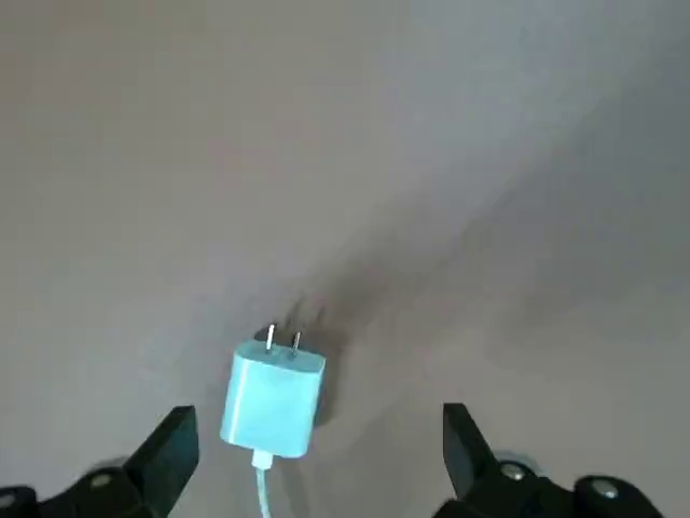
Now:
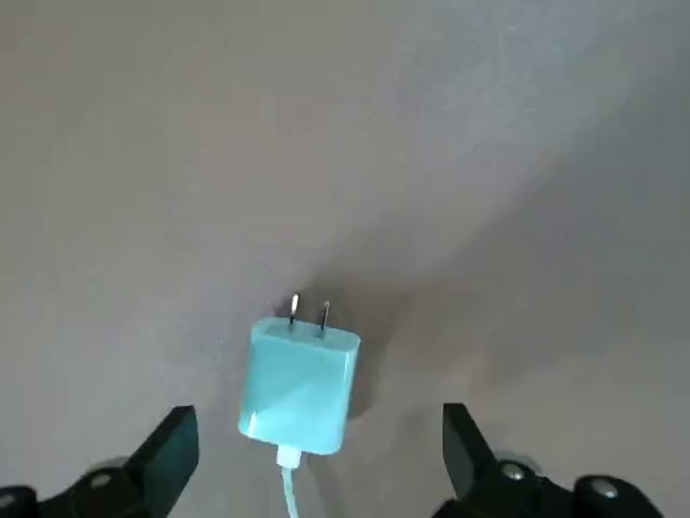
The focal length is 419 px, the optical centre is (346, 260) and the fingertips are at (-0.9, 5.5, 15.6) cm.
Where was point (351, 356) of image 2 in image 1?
[317, 377]
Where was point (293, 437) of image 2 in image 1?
[267, 443]
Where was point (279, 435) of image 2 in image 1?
[255, 441]
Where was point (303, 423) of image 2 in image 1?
[275, 432]
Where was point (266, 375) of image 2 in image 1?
[245, 391]
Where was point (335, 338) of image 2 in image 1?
[305, 361]
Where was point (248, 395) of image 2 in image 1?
[230, 408]
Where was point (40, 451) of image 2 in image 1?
[37, 453]
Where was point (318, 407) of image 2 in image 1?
[288, 419]
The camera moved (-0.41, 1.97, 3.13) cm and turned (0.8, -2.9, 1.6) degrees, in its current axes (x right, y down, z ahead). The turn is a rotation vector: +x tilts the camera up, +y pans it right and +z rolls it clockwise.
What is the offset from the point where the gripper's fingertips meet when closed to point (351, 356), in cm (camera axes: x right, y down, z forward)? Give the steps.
Match in image 1: (317, 377)
Lens distortion: small
Without the rotation = (317, 377) rotated by (-0.8, 2.9, -1.6) degrees = (342, 384)
Parallax in y = 384 − 356 = 28 px
Pixels from centre = 384 − 260 = 124 px
Depth = (focal length × move down − pixels from centre × move ahead) ÷ parallax = (419 × 1.97 − 124 × 3.13) ÷ 28 = (825.43 − 388.12) ÷ 28 = 437.31 ÷ 28 = 15.6 cm
Right of the camera = (x − centre x) × depth ÷ focal length = (351 − 346) × 15.6 ÷ 419 = 0.2 cm
Down from the camera = (y − centre y) × depth ÷ focal length = (356 − 260) × 15.6 ÷ 419 = 3.6 cm
From the fingertips = (right, down, depth) − fingertips = (0.2, 3.6, 15.6) − (-0.9, 5.5, 15.6) = (1.1, -1.9, 0.0) cm
Would the fingertips close on that exact spot? no
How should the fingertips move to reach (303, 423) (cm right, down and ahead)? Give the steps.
Match in image 1: (275, 432)
Lens distortion: small
Without the rotation = (275, 432) rotated by (-0.8, 2.9, -1.6) degrees = (301, 439)
Parallax in y = 439 − 423 = 16 px
Pixels from centre = 439 − 260 = 179 px
Depth = (focal length × move down − pixels from centre × move ahead) ÷ parallax = (419 × 1.97 − 179 × 3.13) ÷ 16 = (825.43 − 560.27) ÷ 16 = 265.16 ÷ 16 = 16.6 cm
Right of the camera = (x − centre x) × depth ÷ focal length = (303 − 346) × 16.6 ÷ 419 = -1.7 cm
Down from the camera = (y − centre y) × depth ÷ focal length = (423 − 260) × 16.6 ÷ 419 = 6.5 cm
From the fingertips = (right, down, depth) − fingertips = (-1.7, 6.5, 16.6) − (-0.9, 5.5, 15.6) = (-0.8, 1.0, 1.0) cm
Would the fingertips close on that exact spot? maybe
